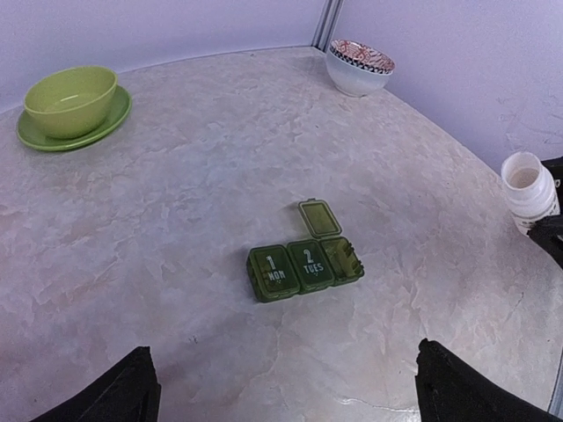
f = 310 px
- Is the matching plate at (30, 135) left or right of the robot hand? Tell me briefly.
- The matching plate at (30, 135)? left.
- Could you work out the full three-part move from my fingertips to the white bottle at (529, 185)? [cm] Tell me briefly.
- Estimate: 13.1 centimeters right, 4.3 centimeters up and 6.0 centimeters forward.
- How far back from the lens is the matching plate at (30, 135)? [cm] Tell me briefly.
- Depth: 26.7 centimeters.
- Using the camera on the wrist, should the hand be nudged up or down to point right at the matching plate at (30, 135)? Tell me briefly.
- Nudge it up.
